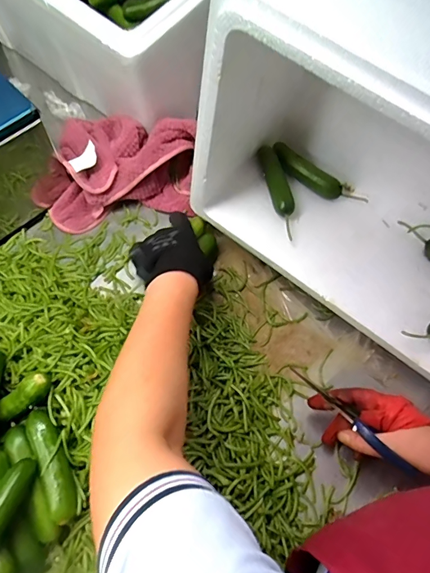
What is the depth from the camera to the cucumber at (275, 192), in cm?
56.6
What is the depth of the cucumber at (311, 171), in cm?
58.1
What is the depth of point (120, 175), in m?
0.57
